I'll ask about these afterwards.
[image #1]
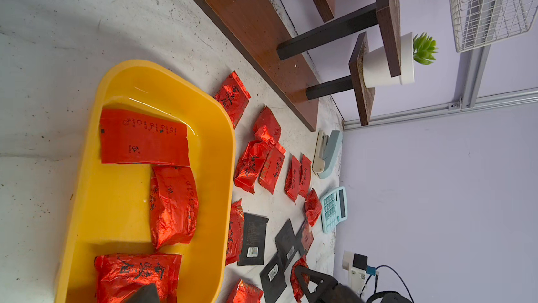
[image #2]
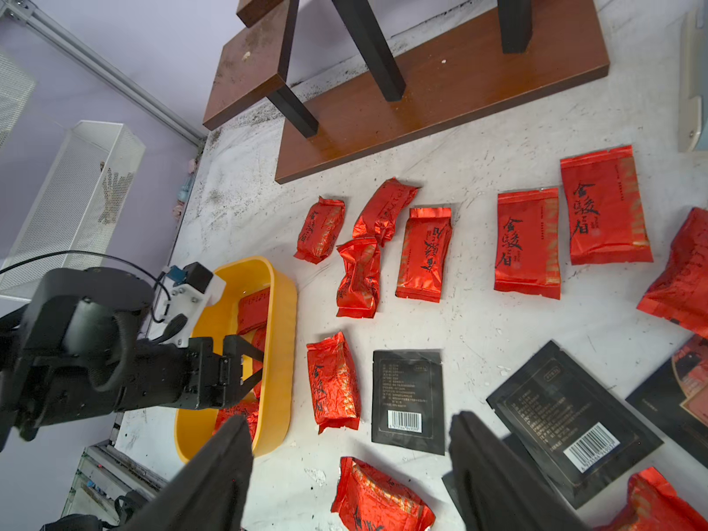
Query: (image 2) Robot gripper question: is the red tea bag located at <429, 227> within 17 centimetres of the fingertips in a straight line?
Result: No
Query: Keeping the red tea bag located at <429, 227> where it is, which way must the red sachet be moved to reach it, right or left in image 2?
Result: Left
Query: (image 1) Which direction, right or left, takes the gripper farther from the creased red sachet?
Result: Right
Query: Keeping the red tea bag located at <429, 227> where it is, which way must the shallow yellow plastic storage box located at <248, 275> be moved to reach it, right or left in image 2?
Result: Right
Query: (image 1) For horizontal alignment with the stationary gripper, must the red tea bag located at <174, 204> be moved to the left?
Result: No
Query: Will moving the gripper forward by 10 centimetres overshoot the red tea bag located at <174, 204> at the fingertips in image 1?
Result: No
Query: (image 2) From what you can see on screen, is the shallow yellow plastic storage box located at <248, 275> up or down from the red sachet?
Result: Down
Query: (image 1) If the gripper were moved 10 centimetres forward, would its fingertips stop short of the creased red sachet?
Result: Yes
